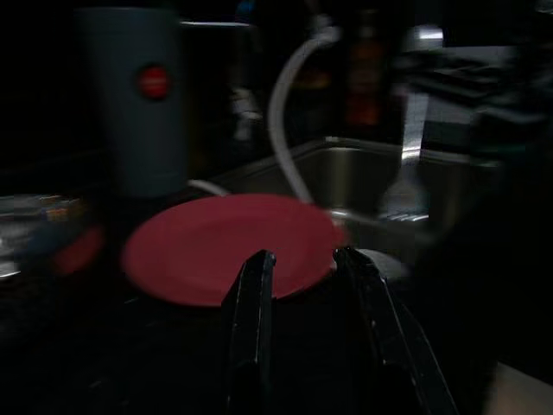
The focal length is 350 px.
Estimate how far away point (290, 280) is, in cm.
31.6
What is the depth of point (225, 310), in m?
0.083
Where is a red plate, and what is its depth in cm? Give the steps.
Position in the image: (185, 257)
Opposite edges: (123, 259), (341, 239)
Span in pixels = sqrt((341 - 123)**2 + (259 - 239)**2) = 219 px
True span ~ 21.6 cm
Depth = focal length * true span / span in pixels = 350 * 21.6 / 219 = 34.5 cm
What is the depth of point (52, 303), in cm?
25.9
